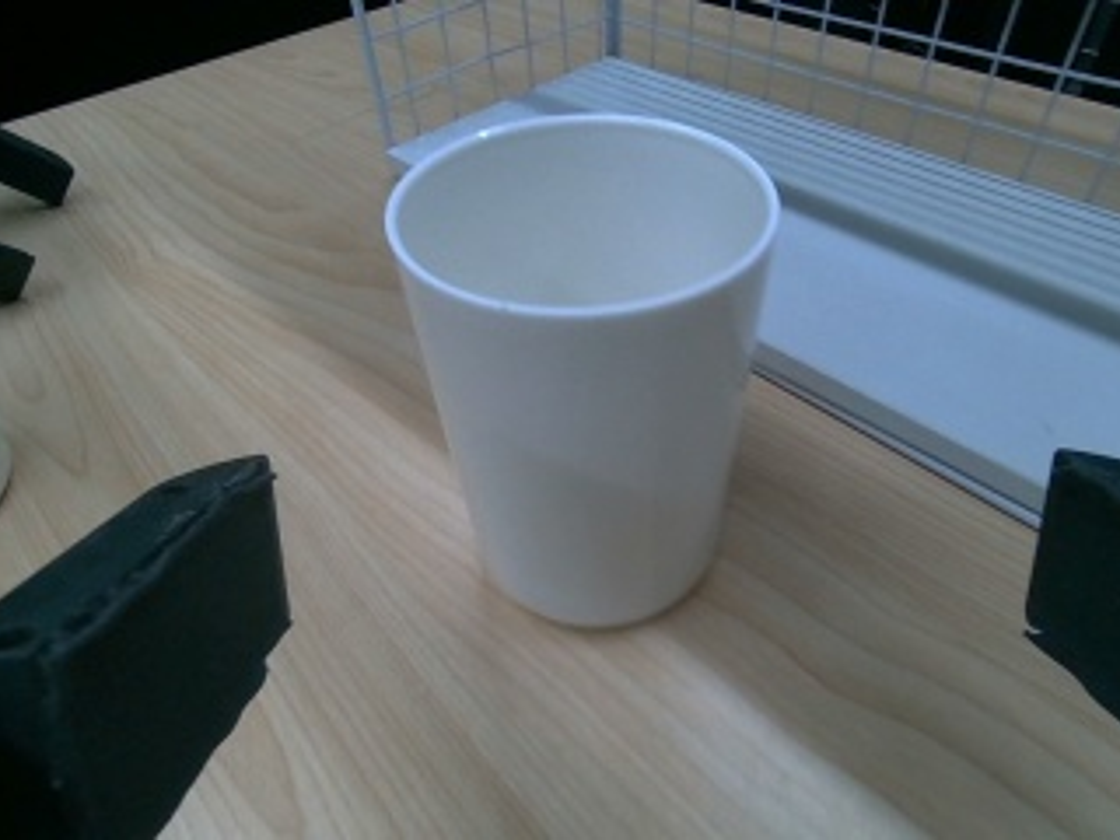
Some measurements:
the cup at pixel [579, 225] range from camera (inches): 7.2
max dimension of the cup at pixel [579, 225] (inches): 4.5
the cup at pixel [579, 225] - width (inches): 2.5
